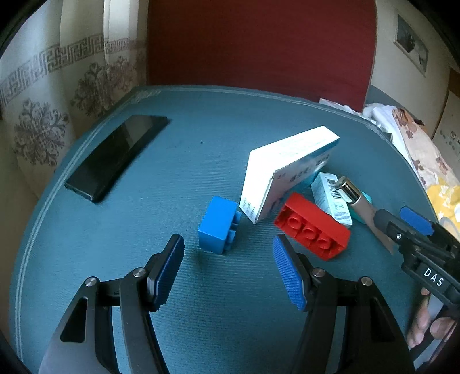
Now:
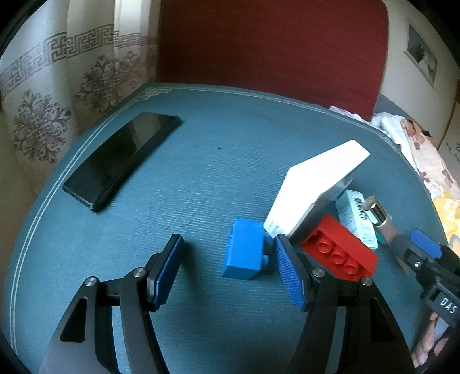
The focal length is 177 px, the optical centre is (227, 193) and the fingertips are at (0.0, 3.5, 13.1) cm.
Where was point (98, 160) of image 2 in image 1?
[93, 161]
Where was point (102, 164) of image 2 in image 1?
[97, 165]
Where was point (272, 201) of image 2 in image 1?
[243, 183]
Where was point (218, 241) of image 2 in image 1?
[198, 221]
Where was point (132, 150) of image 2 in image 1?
[125, 149]
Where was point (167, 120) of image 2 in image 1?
[156, 121]
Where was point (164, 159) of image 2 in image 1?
[153, 155]
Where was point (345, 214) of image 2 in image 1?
[319, 194]
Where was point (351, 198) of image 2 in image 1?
[324, 179]
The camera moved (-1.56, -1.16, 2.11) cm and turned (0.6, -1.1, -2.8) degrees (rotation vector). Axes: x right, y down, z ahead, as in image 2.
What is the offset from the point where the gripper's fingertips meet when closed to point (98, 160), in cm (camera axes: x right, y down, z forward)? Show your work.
Same point in image 1: (93, 161)
Lens distortion: too large to triangulate
Depth: about 16.0 cm
Right of the camera: about -14.7 cm
Down from the camera: about -3.8 cm
From the fingertips = (right, down, depth) - fingertips = (-14.7, -3.8, 16.0) - (0.0, 3.5, 13.1) = (-14.7, -7.3, 2.9) cm
If I closed now, would that point be between the fingertips? no
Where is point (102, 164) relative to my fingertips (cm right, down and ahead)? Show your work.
Same point in image 1: (97, 165)
Lens distortion: too large to triangulate
Depth: about 15.6 cm
Right of the camera: about -13.5 cm
Down from the camera: about -3.1 cm
From the fingertips = (right, down, depth) - fingertips = (-13.5, -3.1, 15.6) - (0.0, 3.5, 13.1) = (-13.5, -6.6, 2.5) cm
If I closed now, would that point be between the fingertips? no
